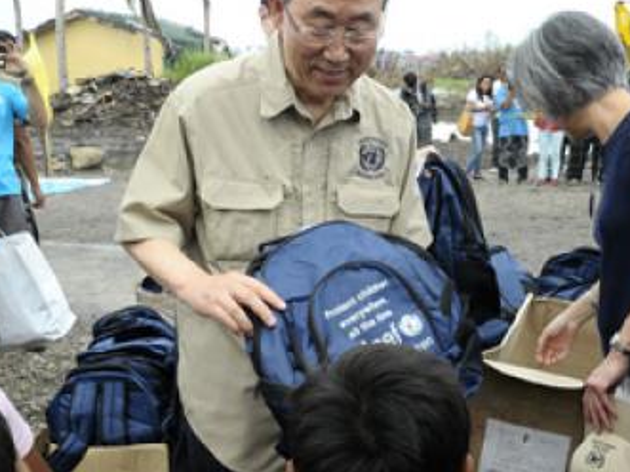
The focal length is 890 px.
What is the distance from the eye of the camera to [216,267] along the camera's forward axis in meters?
2.34

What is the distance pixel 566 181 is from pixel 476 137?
1871 millimetres

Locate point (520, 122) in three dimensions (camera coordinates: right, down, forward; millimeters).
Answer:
(3589, -1972, 15558)

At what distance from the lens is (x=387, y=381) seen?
1.36 meters

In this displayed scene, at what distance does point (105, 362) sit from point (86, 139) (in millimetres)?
19594

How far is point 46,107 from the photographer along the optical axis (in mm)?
7562

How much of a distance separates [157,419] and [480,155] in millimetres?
13630

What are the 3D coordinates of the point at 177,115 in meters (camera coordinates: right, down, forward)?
(-0.34, -0.30, 2.28)

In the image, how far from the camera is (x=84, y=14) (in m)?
41.1

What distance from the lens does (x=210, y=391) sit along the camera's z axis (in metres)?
2.22

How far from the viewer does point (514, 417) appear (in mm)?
3015

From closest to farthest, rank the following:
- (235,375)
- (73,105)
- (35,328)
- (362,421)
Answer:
(362,421)
(235,375)
(35,328)
(73,105)

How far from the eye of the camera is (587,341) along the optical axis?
3.39 meters

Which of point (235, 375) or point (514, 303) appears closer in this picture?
point (235, 375)

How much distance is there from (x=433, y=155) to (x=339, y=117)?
83cm

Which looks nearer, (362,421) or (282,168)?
(362,421)

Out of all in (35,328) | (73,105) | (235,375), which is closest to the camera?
(235,375)

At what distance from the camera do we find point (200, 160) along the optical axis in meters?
2.28

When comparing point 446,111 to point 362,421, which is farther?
point 446,111

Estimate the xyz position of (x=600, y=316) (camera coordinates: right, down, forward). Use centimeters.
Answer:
(83, 23, 253)

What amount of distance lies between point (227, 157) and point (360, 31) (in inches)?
17.8

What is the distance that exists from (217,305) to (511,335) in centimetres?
166

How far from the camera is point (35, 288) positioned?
352cm
